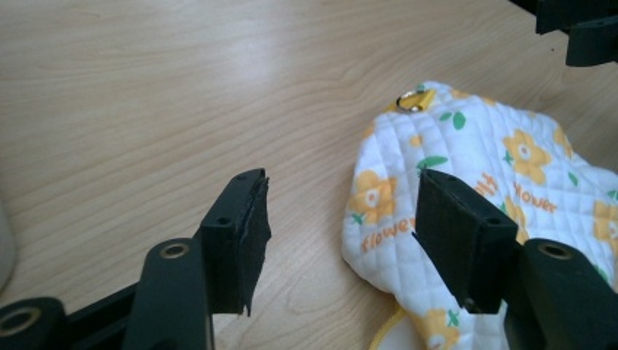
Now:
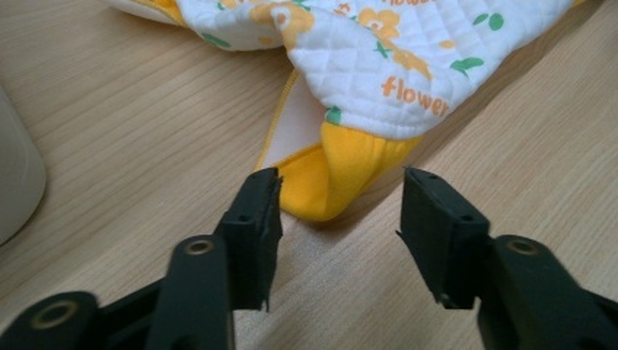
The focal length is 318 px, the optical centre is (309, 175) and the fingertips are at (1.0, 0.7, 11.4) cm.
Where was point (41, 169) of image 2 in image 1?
[10, 248]
